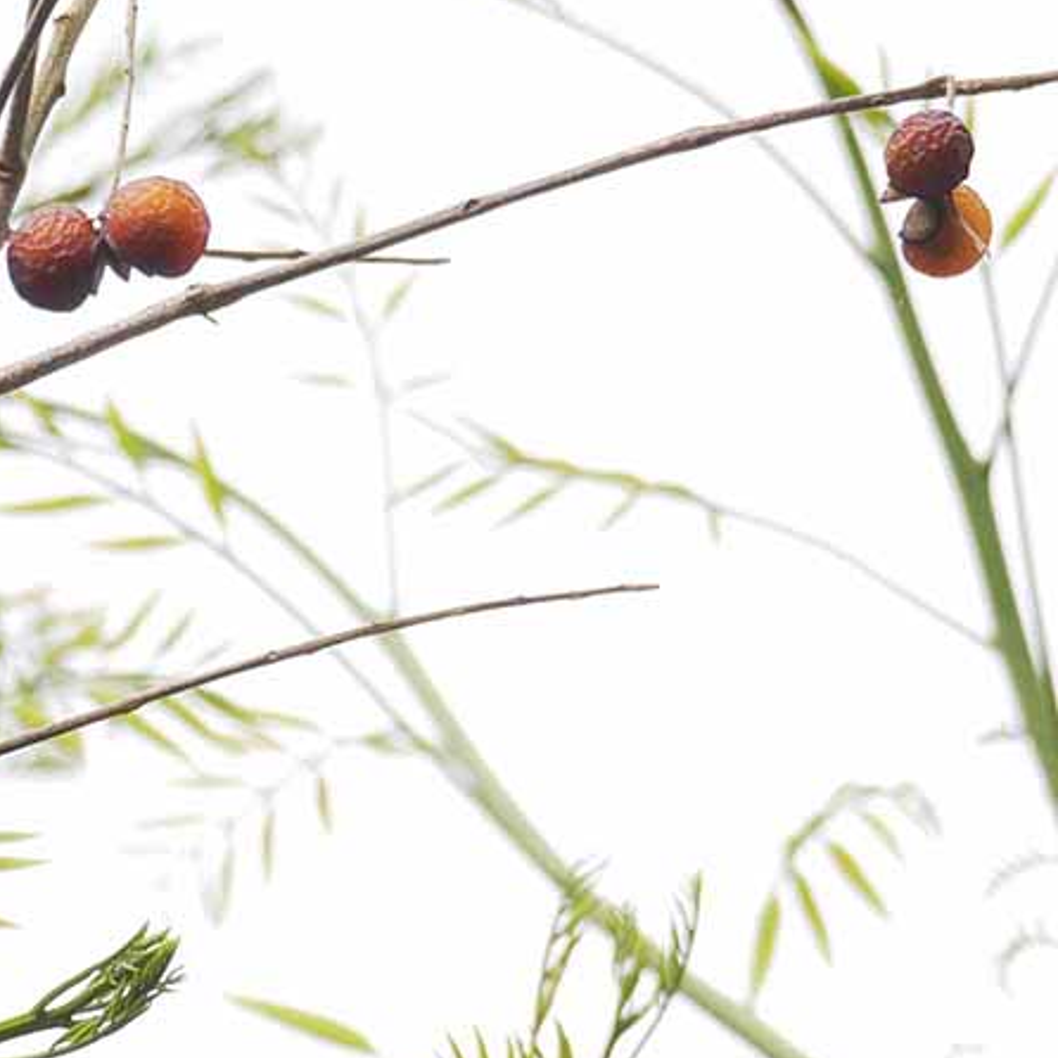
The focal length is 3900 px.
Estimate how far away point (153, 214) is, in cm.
71.7
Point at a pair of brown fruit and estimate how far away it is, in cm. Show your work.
Pixel: (107, 243)
Edges: (10, 273), (207, 212)
Size in pixels = √((207 − 10)² + (273 − 212)²) = 206 px
True size ≈ 3.8 cm
Distance = focal length × true size / size in pixels = 3900 × 3.8 / 206 = 71.9 cm
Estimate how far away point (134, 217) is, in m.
0.718
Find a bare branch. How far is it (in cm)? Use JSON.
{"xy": [188, 684], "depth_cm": 66.4}
